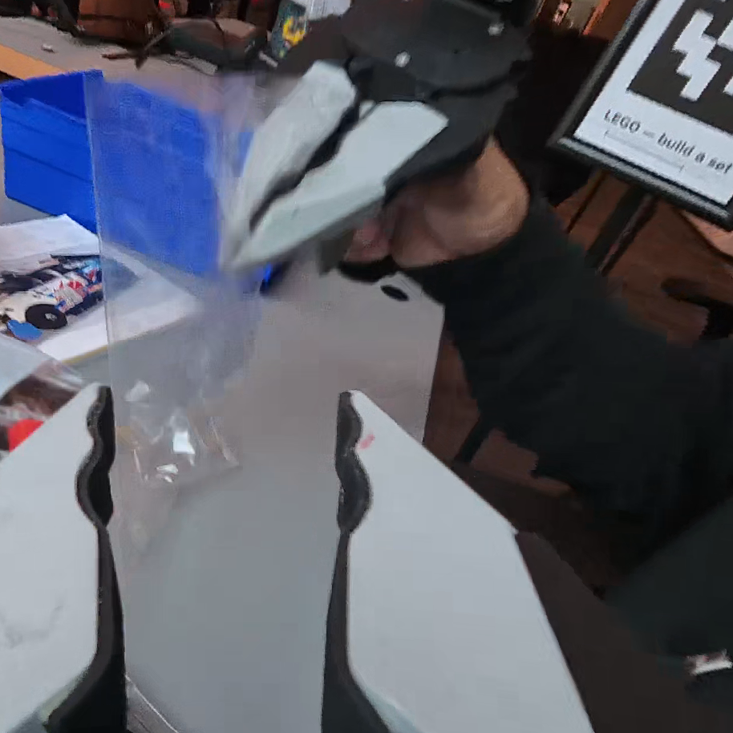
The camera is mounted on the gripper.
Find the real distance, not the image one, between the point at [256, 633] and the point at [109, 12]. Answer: 109.6cm
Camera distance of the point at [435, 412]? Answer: 211.4cm
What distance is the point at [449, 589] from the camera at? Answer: 8.4cm
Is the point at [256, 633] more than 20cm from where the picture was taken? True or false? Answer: true
